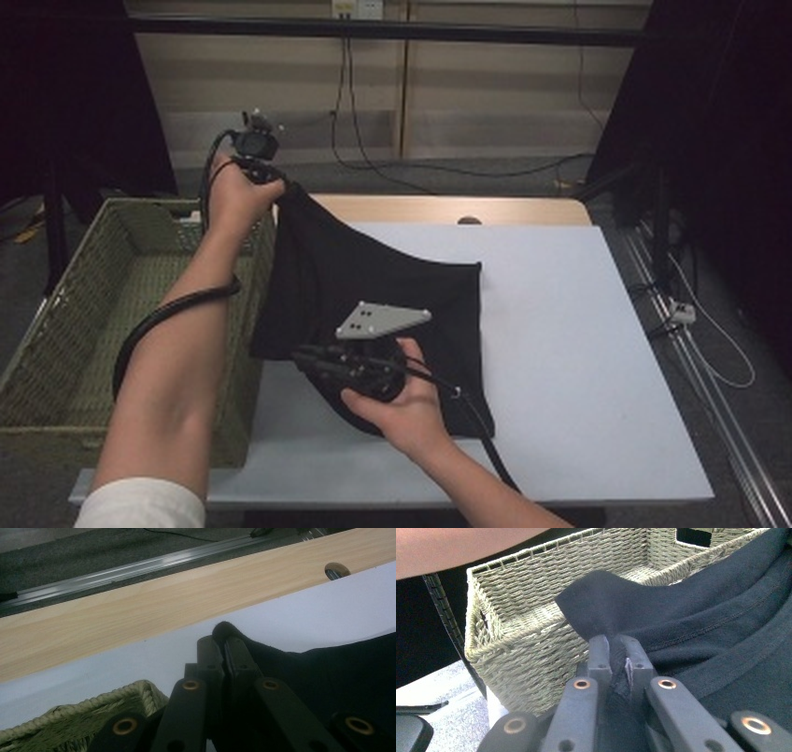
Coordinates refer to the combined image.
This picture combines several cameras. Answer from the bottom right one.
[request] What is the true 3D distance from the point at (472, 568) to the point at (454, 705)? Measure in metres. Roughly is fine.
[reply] 1.16 metres
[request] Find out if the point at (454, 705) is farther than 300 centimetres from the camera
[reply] No
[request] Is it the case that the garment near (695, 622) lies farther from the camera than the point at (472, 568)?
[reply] No
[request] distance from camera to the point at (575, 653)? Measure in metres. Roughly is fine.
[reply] 0.20 metres
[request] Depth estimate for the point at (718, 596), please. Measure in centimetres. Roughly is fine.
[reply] 18 centimetres
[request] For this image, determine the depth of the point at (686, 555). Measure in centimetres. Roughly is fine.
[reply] 39 centimetres
